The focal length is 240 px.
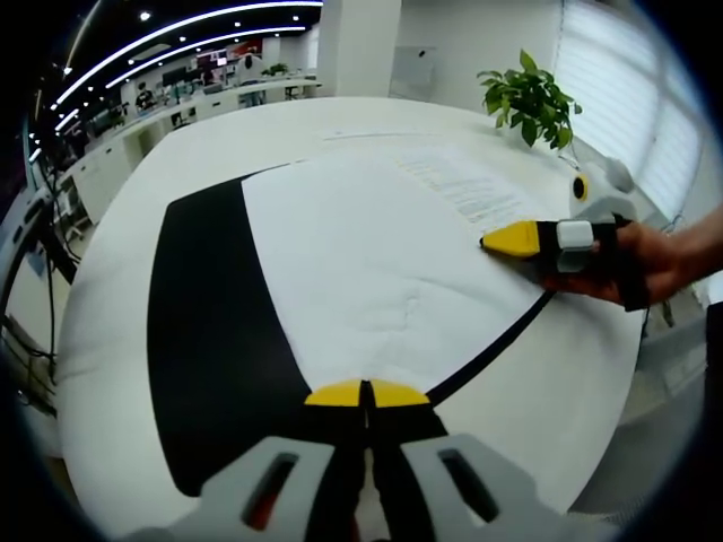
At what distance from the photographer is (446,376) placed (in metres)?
0.125

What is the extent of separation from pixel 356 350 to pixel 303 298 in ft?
0.165

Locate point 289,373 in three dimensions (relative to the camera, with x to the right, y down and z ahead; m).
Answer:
(-0.043, 0.059, 0.123)

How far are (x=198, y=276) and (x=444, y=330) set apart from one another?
0.191 m

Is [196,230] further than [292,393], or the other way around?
[196,230]

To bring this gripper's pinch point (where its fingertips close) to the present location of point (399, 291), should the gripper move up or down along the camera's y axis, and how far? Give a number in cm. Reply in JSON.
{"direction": "up", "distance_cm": 4.4}

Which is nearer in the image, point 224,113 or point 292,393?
point 292,393

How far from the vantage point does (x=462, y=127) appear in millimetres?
632

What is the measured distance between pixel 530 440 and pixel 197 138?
79.0 centimetres

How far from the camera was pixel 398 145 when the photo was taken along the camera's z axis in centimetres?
38.4

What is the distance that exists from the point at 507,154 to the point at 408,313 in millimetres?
595

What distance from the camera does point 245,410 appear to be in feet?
0.341

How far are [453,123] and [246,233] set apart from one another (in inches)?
29.85

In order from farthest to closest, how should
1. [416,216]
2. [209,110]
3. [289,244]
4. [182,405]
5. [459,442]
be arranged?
1. [209,110]
2. [416,216]
3. [289,244]
4. [182,405]
5. [459,442]

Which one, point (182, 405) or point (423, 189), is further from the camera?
point (423, 189)

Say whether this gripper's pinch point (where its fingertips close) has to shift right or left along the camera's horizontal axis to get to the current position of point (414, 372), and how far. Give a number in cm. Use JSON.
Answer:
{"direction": "right", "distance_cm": 2.5}

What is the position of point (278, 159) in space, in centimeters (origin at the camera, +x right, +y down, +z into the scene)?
(-12.8, -16.5, 31.0)

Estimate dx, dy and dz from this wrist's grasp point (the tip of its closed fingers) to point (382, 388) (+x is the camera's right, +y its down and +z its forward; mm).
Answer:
(4, -7, -22)

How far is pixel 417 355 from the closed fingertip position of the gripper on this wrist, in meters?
0.034

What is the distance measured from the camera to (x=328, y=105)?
64.6 centimetres

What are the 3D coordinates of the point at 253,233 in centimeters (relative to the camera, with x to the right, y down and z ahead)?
(-10.0, -3.4, 19.6)

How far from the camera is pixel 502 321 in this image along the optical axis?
0.148 m

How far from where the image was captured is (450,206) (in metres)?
0.238

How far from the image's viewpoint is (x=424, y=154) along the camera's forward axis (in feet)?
1.123

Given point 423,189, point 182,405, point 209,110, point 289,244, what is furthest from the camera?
point 209,110

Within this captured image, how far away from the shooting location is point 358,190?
9.72 inches

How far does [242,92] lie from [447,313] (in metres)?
2.356
